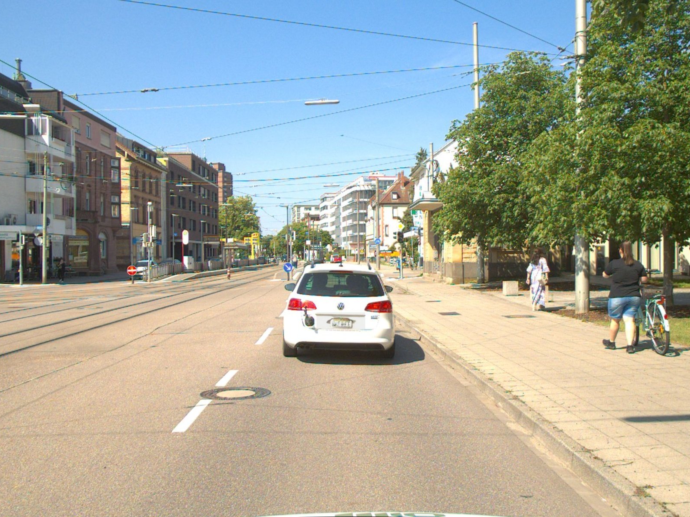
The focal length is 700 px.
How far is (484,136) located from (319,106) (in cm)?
933

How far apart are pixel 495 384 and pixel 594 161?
30.4ft

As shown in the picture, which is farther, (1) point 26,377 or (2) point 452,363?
(2) point 452,363

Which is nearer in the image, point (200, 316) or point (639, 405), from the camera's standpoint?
point (639, 405)

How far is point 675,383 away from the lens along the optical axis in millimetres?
7588

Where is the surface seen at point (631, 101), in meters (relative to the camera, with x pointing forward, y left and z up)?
(16.82, -6.96, 3.65)

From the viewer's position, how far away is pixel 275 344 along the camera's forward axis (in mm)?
12682

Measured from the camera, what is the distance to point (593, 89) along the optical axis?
17813 millimetres

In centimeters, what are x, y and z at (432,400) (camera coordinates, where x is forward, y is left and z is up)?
(769, -96, -149)

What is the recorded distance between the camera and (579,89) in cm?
1738

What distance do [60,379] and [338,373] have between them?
3.70 metres

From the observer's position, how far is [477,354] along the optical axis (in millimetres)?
10516

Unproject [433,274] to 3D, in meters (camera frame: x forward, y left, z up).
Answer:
(42.31, -5.39, -0.92)

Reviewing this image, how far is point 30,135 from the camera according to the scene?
52.6m

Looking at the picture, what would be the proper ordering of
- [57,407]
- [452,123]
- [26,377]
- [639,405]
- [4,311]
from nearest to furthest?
[639,405] < [57,407] < [26,377] < [4,311] < [452,123]

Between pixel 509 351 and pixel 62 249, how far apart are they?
181 ft

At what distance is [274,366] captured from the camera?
32.7ft

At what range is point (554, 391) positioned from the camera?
7.55 metres

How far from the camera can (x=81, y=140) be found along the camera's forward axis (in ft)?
208

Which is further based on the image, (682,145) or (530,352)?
(682,145)

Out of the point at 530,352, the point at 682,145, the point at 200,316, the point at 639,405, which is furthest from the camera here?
the point at 200,316

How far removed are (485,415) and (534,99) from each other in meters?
25.3

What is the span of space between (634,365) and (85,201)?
62.5 m
